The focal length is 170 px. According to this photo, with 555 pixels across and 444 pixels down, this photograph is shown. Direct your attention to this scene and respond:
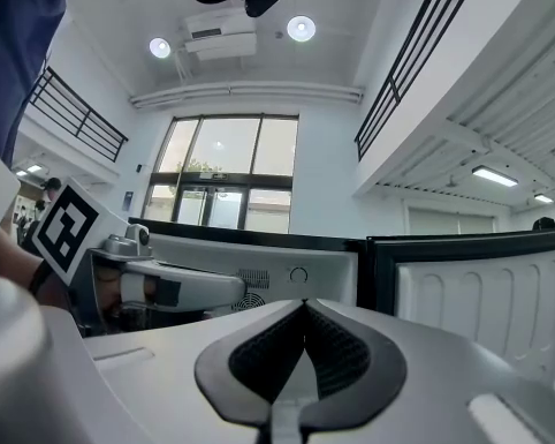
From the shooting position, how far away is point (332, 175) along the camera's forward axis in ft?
10.52

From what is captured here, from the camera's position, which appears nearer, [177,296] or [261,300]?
[177,296]

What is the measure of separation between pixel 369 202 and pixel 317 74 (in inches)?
124.41

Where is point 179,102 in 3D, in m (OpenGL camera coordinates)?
(-2.720, 3.109, -3.864)

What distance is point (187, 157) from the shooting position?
153.66 inches

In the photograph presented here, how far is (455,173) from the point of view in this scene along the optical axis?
6.469ft

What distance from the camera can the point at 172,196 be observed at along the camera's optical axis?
12.638ft

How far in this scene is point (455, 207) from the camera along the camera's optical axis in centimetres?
280.3

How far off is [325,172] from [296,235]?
325.5cm

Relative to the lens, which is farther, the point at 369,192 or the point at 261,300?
the point at 369,192

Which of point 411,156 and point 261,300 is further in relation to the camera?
point 411,156

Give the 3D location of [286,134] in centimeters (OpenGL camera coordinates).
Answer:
(15.7, 199.2, -370.6)

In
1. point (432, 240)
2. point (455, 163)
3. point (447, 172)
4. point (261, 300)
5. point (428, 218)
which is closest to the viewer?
point (432, 240)

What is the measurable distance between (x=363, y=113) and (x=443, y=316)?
13.381 ft

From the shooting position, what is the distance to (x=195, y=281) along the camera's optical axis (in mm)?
132

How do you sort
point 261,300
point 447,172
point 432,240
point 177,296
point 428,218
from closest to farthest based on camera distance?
point 177,296 → point 432,240 → point 261,300 → point 447,172 → point 428,218

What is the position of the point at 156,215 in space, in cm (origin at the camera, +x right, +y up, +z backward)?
(-291.3, 14.4, -385.0)

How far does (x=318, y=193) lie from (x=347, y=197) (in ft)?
1.85

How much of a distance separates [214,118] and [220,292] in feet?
16.49

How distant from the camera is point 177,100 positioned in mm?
3819

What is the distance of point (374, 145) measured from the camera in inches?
88.87

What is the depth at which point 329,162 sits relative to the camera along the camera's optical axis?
3.25 metres

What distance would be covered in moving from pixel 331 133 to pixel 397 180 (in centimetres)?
171.3
